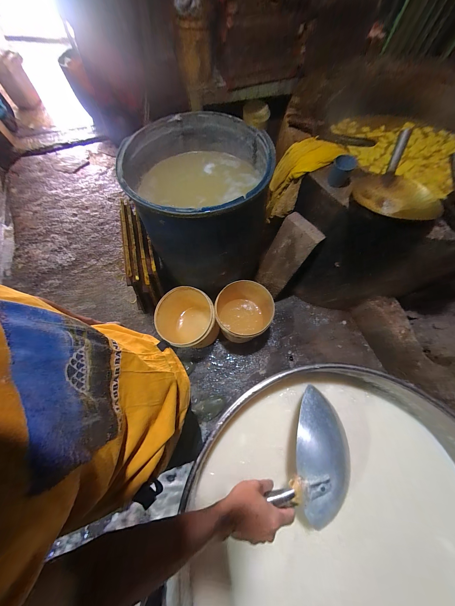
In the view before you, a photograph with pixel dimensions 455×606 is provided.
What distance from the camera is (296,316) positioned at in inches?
58.44

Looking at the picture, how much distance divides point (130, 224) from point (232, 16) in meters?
1.104

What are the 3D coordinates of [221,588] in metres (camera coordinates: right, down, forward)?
(-0.013, 0.646, 0.470)

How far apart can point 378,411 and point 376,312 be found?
0.746 meters

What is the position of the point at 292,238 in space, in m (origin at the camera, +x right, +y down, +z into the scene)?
(0.322, -0.316, 1.021)

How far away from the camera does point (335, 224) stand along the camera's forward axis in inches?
35.18

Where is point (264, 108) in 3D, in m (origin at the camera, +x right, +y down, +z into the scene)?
(0.319, -1.676, 1.793)

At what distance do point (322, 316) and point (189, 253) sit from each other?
102.4cm

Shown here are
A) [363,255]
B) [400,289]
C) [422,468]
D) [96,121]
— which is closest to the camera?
[422,468]

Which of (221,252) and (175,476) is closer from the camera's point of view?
(221,252)

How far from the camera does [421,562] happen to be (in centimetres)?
54.3

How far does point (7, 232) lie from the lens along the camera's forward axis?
1754 millimetres

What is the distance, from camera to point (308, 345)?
55.15 inches

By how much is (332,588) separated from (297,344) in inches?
40.17

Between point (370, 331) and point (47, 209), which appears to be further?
point (47, 209)

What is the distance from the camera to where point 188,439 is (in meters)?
0.759

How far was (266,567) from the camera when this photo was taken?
48.8 centimetres

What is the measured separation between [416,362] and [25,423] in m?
1.531

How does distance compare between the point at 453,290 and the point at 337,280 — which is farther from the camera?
the point at 453,290

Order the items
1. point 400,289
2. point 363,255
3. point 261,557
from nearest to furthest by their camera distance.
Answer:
point 261,557 < point 363,255 < point 400,289

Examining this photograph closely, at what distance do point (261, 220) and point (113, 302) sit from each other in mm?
1171

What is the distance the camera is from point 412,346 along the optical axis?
44.36 inches

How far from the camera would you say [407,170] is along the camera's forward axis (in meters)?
1.066
